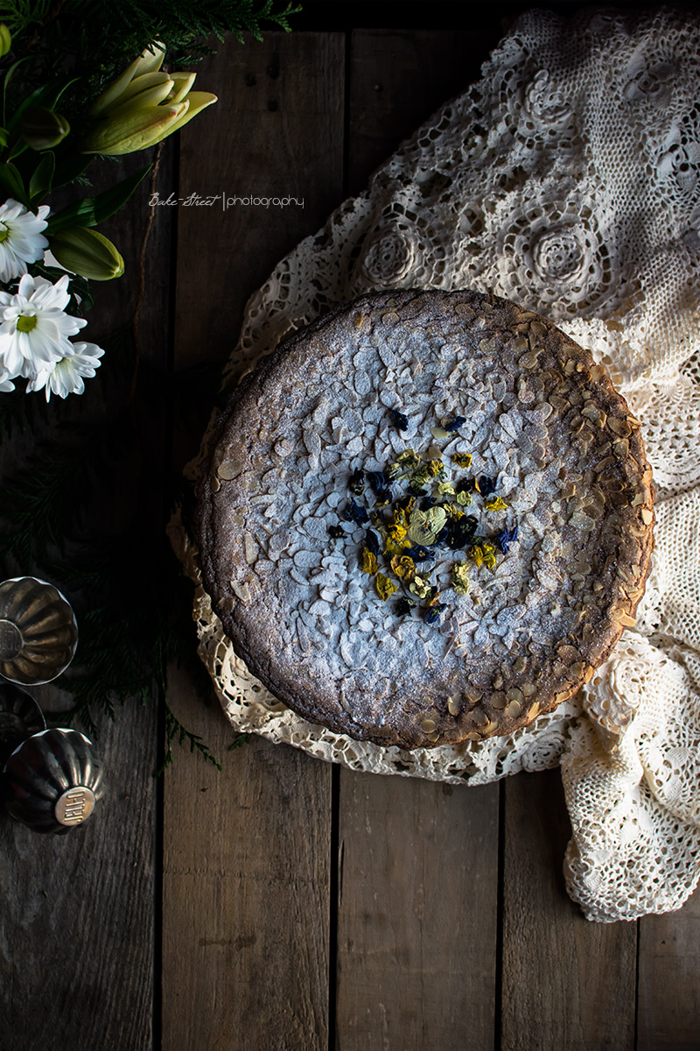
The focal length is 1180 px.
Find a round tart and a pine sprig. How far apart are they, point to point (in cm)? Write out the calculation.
Round tart: at (425, 518), depth ≈ 64.3 cm
Pine sprig: at (182, 740), depth ≈ 76.5 cm
Gap across the image ≈ 20.8 cm
Depth gap = 76.5 − 64.3 = 12.2 cm
Total distance = √(gap across the image² + depth gap²) = √(20.8² + 12.2²) = 24.1 cm
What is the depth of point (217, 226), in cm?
77.7
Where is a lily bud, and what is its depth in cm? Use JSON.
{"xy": [143, 107], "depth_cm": 53.0}
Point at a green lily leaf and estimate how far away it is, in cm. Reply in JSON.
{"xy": [95, 205], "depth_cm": 57.3}
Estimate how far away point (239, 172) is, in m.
0.777
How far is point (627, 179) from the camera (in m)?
0.717
